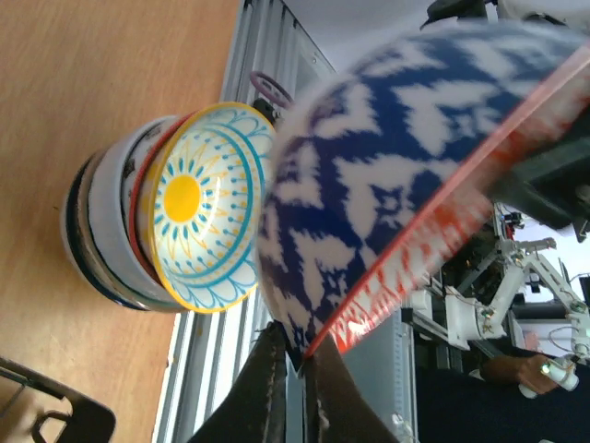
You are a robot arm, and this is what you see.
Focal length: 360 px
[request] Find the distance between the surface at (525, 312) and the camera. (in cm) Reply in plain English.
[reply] Somewhere near 308.5cm.
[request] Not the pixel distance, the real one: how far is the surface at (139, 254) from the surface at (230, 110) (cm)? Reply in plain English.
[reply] Around 9.2cm.
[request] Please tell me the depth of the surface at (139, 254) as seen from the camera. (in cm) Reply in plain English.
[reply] Approximately 17.5cm.
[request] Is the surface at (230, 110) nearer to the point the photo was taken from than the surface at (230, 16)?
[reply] Yes.
